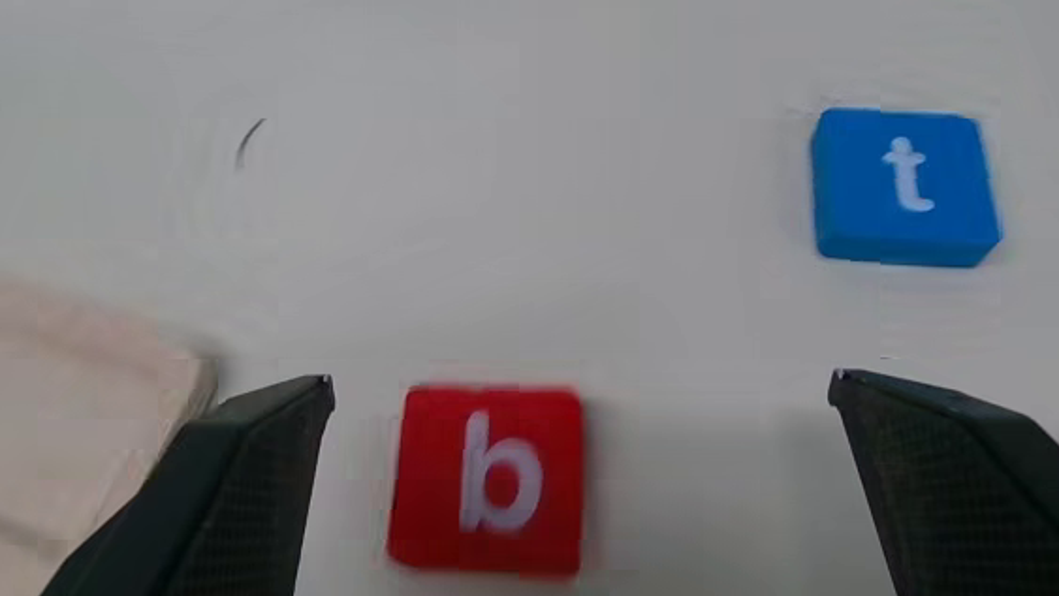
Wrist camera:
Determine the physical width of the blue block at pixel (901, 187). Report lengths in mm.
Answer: 32 millimeters
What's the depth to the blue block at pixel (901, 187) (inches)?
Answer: 5.7 inches
